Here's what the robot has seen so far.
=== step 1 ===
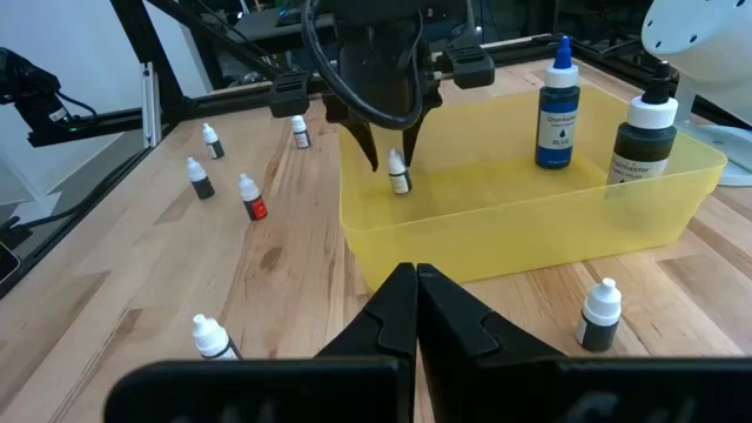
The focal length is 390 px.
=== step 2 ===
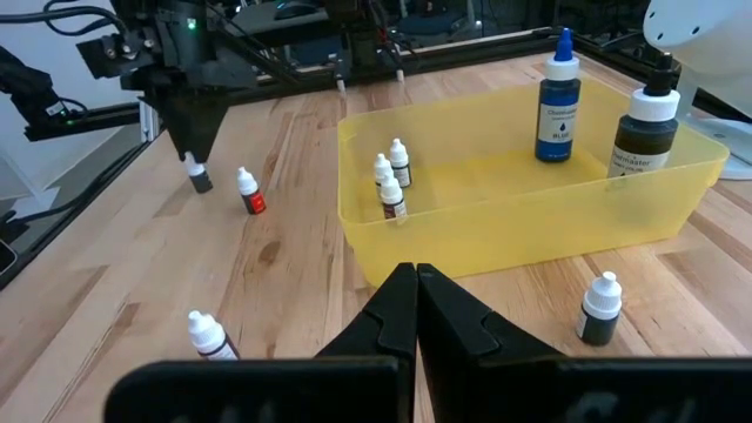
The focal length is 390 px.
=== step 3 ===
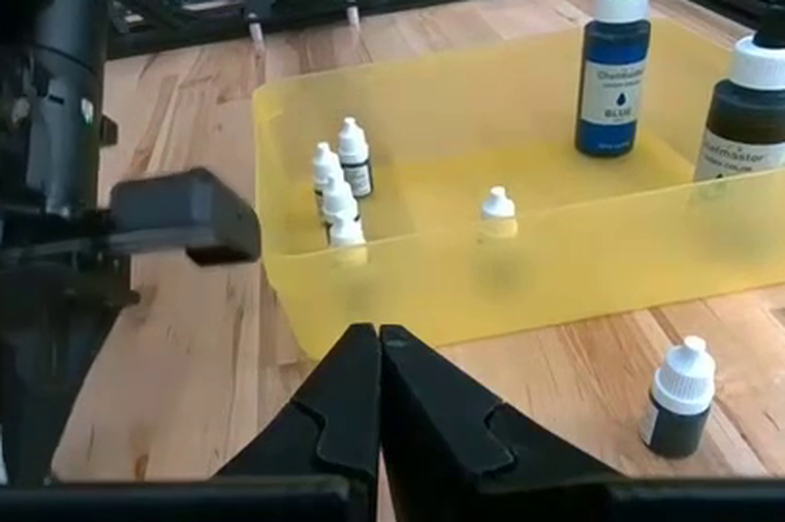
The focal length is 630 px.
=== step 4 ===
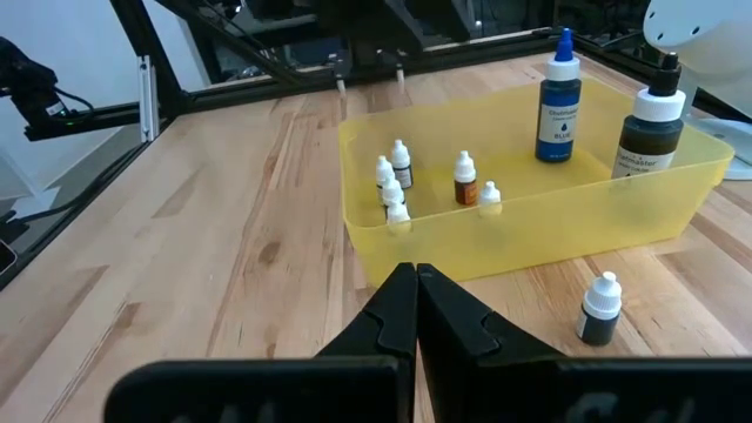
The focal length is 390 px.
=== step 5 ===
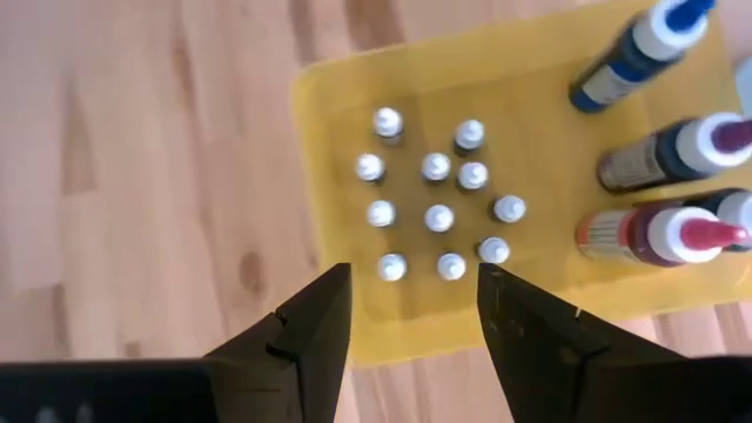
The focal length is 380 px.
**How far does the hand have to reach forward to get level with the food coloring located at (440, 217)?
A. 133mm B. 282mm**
A

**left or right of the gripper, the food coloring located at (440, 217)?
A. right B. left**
A

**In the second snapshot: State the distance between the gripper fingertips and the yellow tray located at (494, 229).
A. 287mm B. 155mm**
B

